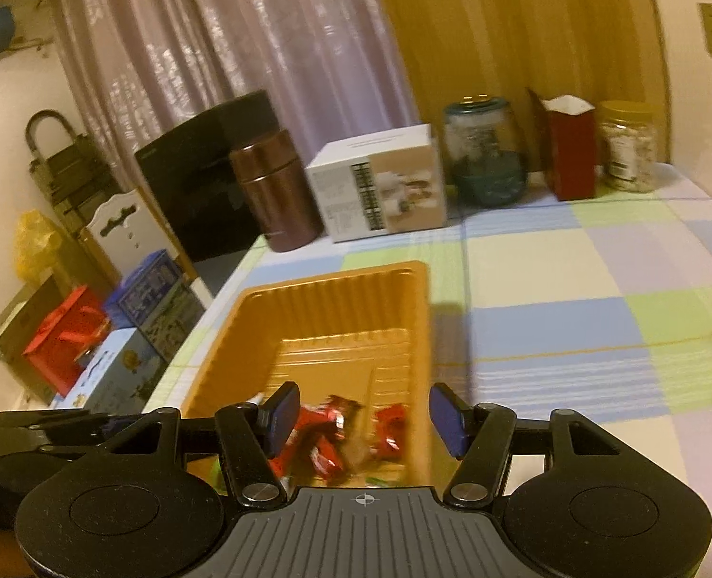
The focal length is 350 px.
Which sits in front relative to the camera, the spot at pixel <639, 302> or the spot at pixel <344, 169>? spot at pixel <639, 302>
How far apart are the spot at pixel <136, 150> and the spot at pixel <454, 436> in real space, point to point in centimeters? A rough figure will do. Number only. 214
What's the length of the vector from the spot at pixel <344, 169> to the spot at pixel <493, 339> in centimeters? A rough figure will do. Number only. 31
Depth estimate for the spot at pixel <454, 436>, please. Give it in centimeters. A rough figure will do. Number only. 10
Which is farther out, the spot at pixel <493, 339> or the spot at pixel <270, 125>? spot at pixel <270, 125>
